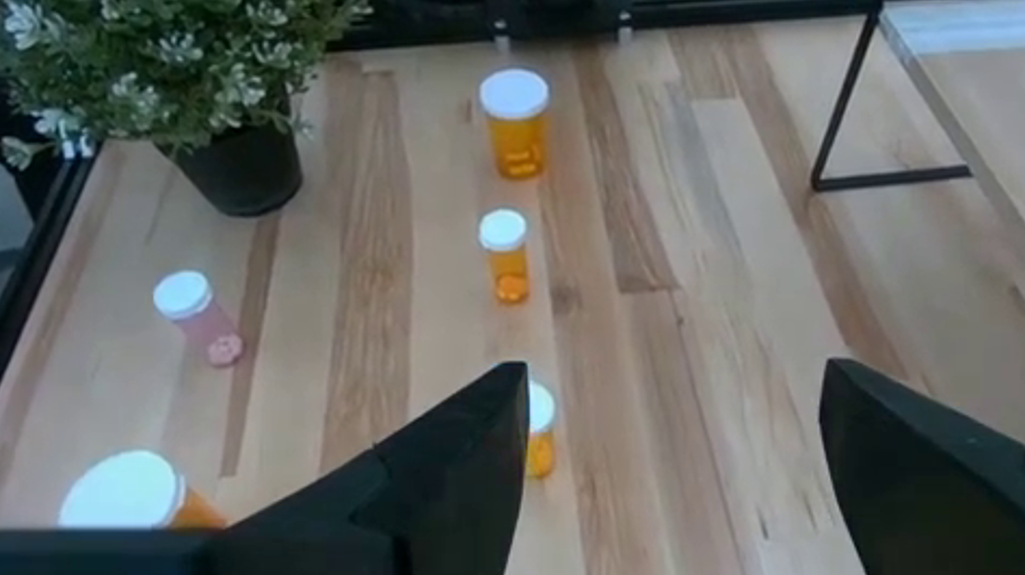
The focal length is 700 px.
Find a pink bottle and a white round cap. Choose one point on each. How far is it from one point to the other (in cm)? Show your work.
Pink bottle: pixel (182, 297), depth ≈ 36.7 cm
White round cap: pixel (513, 91), depth ≈ 47.2 cm
Gap in the image plane ≈ 20.9 cm
Depth gap = 47.2 − 36.7 = 10.5 cm
Total distance = √(gap in the image plane² + depth gap²) = √(20.9² + 10.5²) = 23.4 cm
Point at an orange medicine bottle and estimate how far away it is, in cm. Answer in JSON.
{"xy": [504, 223], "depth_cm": 40.3}
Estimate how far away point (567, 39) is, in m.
0.621
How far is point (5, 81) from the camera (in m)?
0.353
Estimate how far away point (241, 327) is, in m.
0.427
